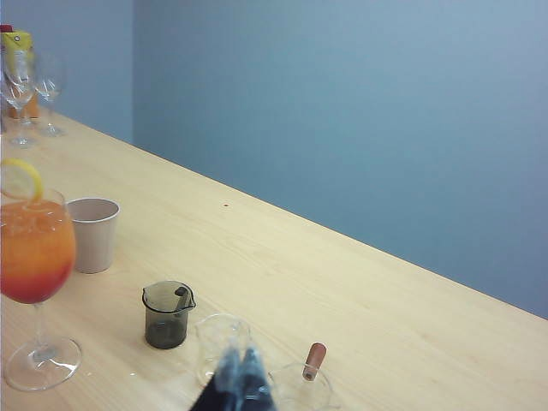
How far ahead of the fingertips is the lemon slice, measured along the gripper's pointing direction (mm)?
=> approximately 250 mm
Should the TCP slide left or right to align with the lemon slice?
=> left
